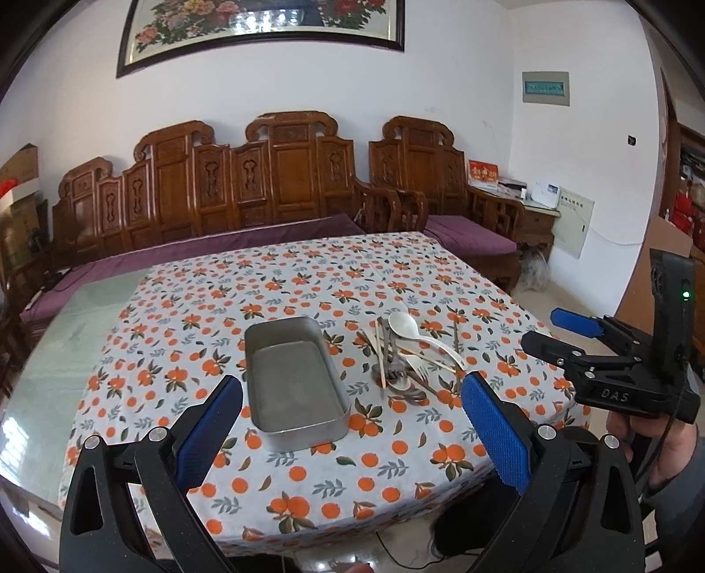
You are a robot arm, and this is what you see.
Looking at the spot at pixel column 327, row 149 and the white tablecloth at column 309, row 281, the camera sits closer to the white tablecloth at column 309, row 281.
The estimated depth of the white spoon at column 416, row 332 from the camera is 497 millimetres.
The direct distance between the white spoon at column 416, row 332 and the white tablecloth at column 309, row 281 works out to 303 millimetres.
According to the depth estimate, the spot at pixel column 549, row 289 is 1660 millimetres from the camera.
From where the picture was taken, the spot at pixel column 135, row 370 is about 377 millimetres away.
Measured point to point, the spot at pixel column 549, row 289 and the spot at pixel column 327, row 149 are 1840 millimetres apart.
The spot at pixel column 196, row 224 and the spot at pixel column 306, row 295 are 1111 millimetres apart.
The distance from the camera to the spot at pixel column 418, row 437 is 323 millimetres.
